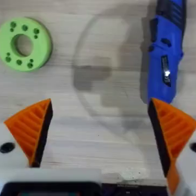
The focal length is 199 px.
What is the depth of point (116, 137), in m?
0.40
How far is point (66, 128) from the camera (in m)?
0.39
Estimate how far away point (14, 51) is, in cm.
33.8
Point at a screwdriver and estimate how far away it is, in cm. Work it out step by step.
Pixel: (165, 52)
Edges: (148, 50), (183, 53)
Span in pixels = √((183 − 148)² + (53 − 50)²) = 35 px
Actual span ≈ 5.3 cm
Distance = focal length × actual span / span in pixels = 199 × 5.3 / 35 = 30.1 cm
